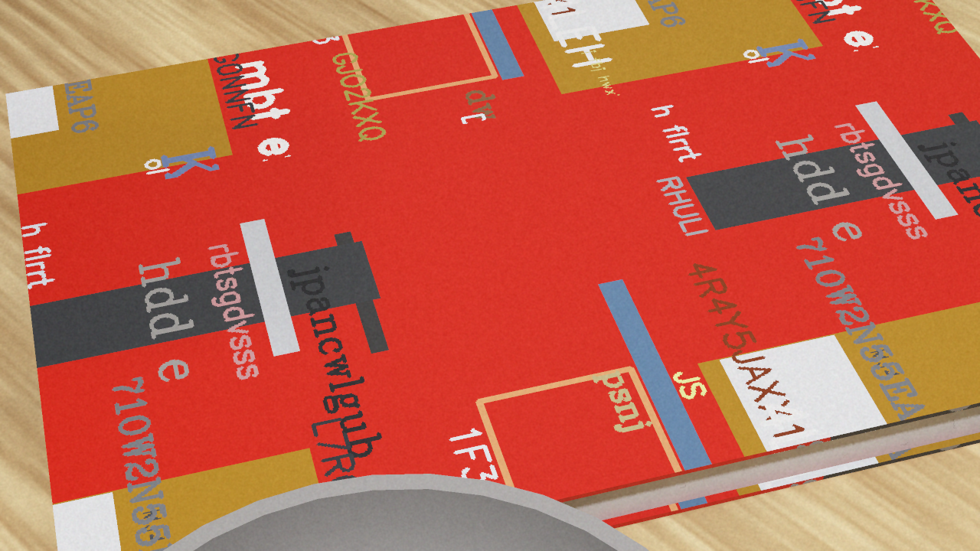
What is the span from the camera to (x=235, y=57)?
1.223 ft

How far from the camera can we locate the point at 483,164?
345 mm

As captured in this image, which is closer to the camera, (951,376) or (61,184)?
(951,376)

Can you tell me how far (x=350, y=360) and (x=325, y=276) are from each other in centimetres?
2.3

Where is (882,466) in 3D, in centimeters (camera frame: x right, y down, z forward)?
(6.9, 3.4, 30.1)

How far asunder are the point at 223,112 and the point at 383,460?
10.3 centimetres

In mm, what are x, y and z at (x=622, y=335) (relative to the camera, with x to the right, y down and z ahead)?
(24, 11, 309)

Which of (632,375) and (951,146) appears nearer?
(632,375)

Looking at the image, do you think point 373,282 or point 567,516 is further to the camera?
point 373,282

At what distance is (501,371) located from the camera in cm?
30.3

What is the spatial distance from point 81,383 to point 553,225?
0.310ft

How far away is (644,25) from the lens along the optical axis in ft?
1.243

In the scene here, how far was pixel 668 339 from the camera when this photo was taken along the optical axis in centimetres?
30.8

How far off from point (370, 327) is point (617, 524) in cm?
5.9

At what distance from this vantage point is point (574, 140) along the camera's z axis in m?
0.350

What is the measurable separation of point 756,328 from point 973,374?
0.128ft

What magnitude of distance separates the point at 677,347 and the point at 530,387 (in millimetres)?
28

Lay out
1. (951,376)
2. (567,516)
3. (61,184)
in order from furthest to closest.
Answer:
(61,184), (951,376), (567,516)

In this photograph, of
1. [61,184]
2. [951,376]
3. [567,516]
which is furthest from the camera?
[61,184]

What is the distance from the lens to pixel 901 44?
0.372 meters

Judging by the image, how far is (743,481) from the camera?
0.969ft

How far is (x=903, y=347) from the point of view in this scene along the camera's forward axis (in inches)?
12.04

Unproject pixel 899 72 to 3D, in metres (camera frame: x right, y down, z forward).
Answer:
(0.088, -0.044, 0.365)
